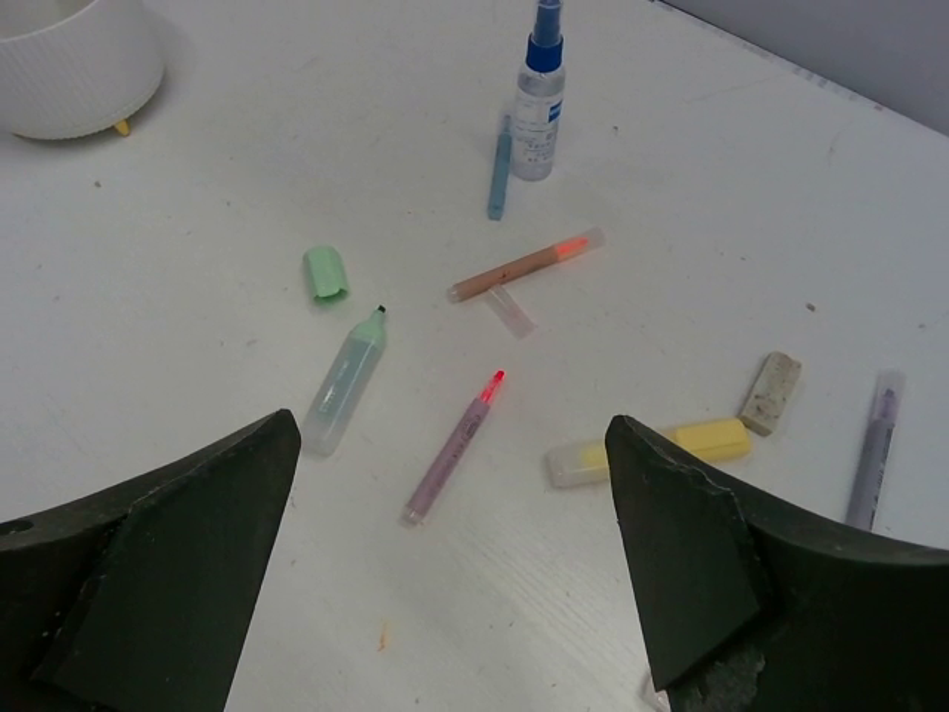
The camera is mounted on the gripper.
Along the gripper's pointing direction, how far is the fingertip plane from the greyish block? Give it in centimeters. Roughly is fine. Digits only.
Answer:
13
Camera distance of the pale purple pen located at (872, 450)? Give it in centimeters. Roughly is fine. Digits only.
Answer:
34
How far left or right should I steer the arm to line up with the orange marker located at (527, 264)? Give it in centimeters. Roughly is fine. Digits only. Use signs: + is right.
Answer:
+4
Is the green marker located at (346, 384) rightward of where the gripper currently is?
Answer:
No
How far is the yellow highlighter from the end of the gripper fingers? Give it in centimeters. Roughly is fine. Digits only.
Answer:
23
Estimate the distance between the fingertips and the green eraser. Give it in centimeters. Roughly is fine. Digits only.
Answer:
26
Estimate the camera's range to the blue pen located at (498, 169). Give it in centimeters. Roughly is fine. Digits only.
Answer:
44
